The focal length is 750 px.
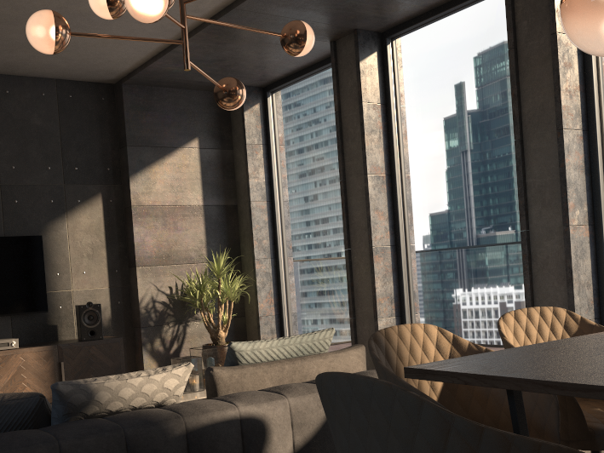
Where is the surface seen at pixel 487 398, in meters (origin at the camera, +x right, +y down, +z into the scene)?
(0.62, 0.58, 2.48)

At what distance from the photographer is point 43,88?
23.9 ft

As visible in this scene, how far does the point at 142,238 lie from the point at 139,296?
22.7 inches

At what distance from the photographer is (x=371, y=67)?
6.41 meters

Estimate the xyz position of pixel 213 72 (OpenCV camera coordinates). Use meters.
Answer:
(-0.85, -1.47, 7.38)

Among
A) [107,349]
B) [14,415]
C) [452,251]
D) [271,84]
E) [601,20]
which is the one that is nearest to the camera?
[601,20]

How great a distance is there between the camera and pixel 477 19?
5667mm

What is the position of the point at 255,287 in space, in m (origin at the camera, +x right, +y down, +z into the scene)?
(-0.49, 0.64, 7.83)

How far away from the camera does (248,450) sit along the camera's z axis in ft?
8.60

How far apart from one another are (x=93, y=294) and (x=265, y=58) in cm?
280

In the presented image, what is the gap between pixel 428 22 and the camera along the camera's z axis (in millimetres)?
6083

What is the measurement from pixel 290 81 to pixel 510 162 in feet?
9.58

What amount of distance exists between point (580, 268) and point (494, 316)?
3.26 feet

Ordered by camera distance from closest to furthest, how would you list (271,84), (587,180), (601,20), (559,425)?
1. (601,20)
2. (559,425)
3. (587,180)
4. (271,84)

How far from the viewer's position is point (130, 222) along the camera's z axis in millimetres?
7494

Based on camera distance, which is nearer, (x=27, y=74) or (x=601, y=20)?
(x=601, y=20)

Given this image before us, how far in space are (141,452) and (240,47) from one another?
4804mm

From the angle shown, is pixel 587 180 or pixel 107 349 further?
pixel 107 349

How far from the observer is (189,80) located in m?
7.59

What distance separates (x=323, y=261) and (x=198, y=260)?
1375 mm

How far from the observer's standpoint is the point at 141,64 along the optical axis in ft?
23.3

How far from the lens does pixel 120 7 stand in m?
3.73

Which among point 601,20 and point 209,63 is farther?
point 209,63
